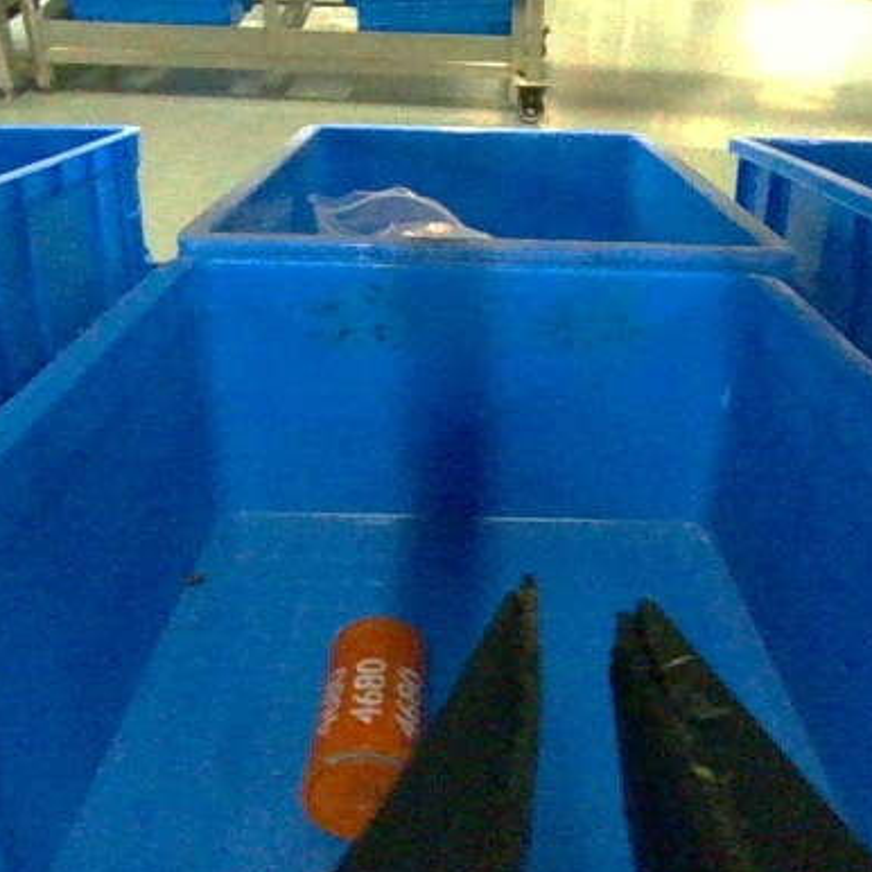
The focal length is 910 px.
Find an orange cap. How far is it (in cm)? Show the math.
Location: (362, 721)
Endpoints: (344, 839), (391, 618)
Size in pixels = √((391 - 344)² + (839 - 618)²) = 226 px
Real size ≈ 8.8 cm
Depth = focal length · real size / size in pixels = 910 · 8.8 / 226 = 35.4 cm
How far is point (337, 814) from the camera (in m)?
0.34
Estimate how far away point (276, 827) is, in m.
0.35
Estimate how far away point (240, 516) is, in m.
0.54
